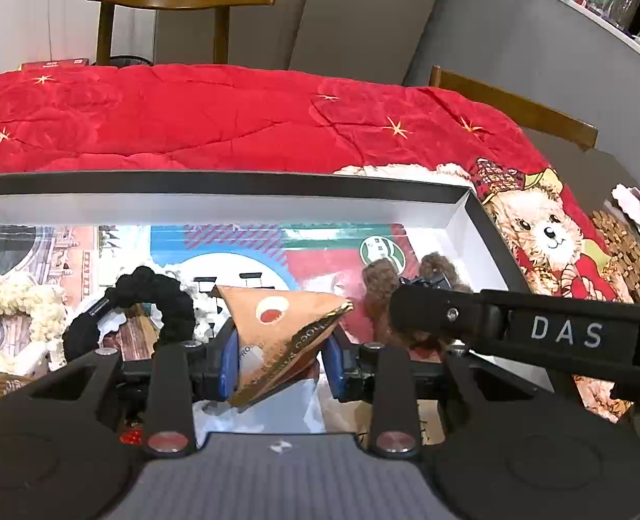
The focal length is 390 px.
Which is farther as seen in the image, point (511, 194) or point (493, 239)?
point (511, 194)

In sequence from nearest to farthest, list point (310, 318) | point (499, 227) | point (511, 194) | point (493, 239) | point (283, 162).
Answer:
point (310, 318)
point (493, 239)
point (283, 162)
point (499, 227)
point (511, 194)

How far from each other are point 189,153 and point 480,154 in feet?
0.95

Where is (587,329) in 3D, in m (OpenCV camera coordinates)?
(0.077, 0.021, 0.090)

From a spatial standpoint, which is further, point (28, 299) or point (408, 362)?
point (28, 299)

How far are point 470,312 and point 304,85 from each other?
0.32m

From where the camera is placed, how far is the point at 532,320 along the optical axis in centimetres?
10.8

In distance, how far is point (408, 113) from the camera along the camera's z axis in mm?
381

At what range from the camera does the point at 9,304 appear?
13.6 centimetres

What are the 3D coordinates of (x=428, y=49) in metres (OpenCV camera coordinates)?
(0.432, -0.796, 1.283)

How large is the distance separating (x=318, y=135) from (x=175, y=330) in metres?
0.22

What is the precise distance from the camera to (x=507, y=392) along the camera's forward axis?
8.1cm

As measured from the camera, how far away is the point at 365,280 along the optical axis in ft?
0.64

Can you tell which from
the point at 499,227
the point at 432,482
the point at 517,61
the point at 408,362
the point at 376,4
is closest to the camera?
the point at 432,482

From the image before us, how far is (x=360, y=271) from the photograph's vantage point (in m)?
0.22

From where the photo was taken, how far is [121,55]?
4.155 feet

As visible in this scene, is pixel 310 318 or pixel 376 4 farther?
pixel 376 4

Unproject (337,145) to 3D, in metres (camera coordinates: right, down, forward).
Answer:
(0.015, -0.095, 0.312)

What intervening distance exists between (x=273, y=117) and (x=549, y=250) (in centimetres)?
27.5

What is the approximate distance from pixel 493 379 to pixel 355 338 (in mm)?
112

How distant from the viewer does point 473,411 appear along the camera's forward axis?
69 millimetres

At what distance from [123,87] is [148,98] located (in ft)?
0.10

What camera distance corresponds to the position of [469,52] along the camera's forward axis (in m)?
1.11
